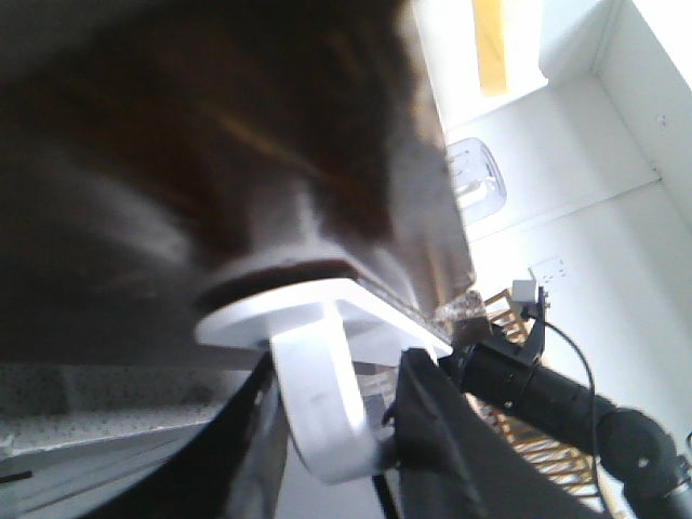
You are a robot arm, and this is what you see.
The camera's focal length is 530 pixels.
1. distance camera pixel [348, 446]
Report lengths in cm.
Its depth is about 9.2 cm.
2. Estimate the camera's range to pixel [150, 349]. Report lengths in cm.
Estimated at 11.0 cm.
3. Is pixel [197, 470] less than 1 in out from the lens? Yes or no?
no
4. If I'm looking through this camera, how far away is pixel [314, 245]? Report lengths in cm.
Roughly 8.1 cm from the viewpoint.
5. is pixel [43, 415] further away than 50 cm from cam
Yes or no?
no
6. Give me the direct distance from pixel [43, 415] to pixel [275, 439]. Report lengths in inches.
Around 6.7 in.
